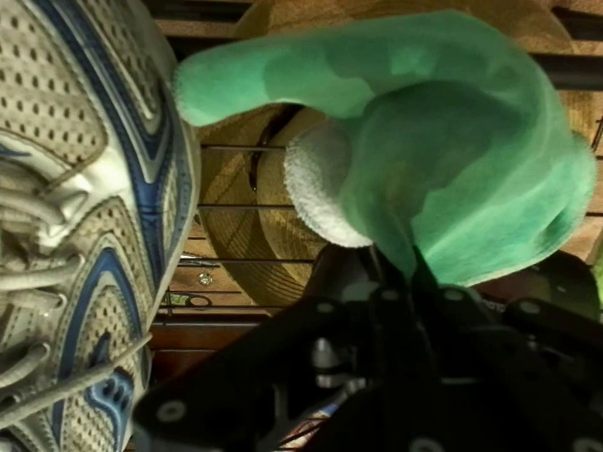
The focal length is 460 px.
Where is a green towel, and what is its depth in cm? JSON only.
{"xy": [468, 182], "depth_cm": 15.7}
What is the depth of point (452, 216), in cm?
15.9
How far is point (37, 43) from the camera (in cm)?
12.4
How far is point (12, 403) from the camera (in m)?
0.149
